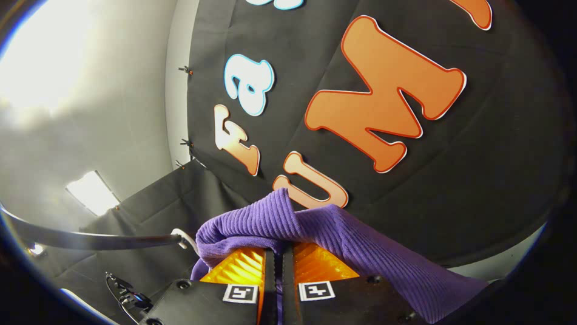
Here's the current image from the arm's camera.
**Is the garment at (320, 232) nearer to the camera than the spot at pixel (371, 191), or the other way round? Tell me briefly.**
The nearer one is the garment at (320, 232).

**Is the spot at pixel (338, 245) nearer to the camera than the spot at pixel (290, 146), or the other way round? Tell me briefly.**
The nearer one is the spot at pixel (338, 245).

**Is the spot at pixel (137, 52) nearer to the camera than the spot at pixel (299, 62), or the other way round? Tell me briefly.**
The nearer one is the spot at pixel (299, 62).

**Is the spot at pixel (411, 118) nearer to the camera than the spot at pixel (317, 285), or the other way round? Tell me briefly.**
The nearer one is the spot at pixel (317, 285).

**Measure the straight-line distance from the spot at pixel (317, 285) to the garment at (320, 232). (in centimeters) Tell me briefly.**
They're about 4.6 centimeters apart.

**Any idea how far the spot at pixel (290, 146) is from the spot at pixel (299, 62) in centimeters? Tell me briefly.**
About 29.1 centimeters apart.

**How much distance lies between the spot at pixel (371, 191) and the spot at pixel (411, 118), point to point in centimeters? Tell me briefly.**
Roughly 27.5 centimeters in a straight line.

